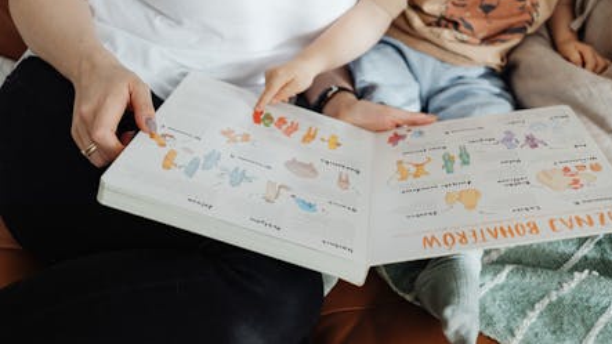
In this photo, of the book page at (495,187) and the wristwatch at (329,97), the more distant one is the wristwatch.
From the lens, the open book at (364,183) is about 94.4 cm away.
